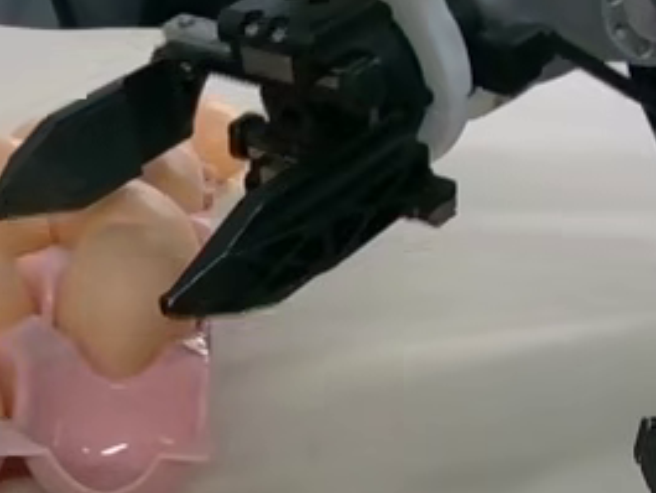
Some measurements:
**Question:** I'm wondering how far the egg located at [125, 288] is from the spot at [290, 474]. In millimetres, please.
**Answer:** 59 mm

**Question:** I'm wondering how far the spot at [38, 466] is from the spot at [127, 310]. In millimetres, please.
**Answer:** 50 mm

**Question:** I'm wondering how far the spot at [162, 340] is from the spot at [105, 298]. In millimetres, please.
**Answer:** 18 mm

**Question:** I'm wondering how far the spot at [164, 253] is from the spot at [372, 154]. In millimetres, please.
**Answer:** 55 mm

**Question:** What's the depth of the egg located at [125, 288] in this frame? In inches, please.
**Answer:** 9.1 in

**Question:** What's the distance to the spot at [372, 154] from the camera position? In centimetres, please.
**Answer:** 23.5 cm

